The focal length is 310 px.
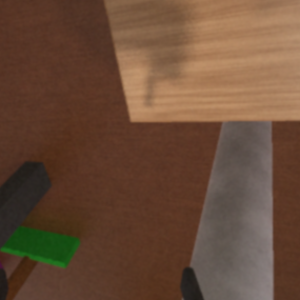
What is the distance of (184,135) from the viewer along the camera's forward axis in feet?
4.413

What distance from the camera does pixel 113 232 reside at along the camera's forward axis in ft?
6.121

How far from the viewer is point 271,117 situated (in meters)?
0.193

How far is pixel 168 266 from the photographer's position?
1.882m

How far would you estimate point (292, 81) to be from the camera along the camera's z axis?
0.587 feet

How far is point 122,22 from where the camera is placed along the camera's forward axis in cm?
18.3

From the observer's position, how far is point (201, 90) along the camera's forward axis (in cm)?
19.5

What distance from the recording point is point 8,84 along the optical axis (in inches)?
57.43

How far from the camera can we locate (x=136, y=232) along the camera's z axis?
1.798 meters
